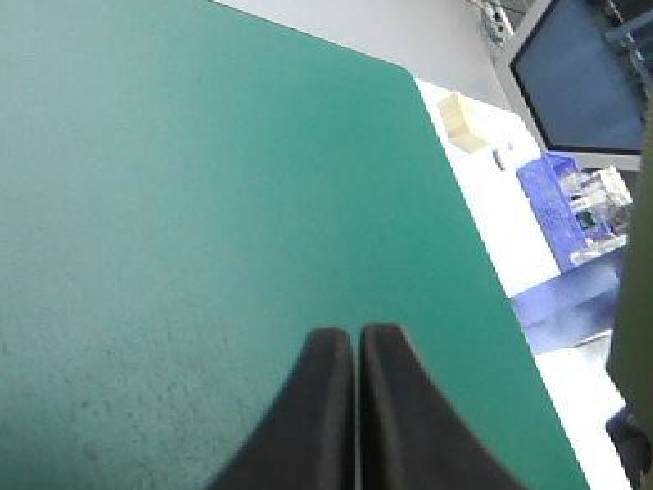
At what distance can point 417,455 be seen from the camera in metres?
0.084

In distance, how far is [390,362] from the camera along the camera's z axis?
0.105 metres

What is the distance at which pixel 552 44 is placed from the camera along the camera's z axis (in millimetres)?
1324

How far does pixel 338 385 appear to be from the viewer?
0.099 m

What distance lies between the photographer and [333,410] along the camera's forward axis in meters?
0.093

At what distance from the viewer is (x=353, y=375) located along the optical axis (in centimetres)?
10.4
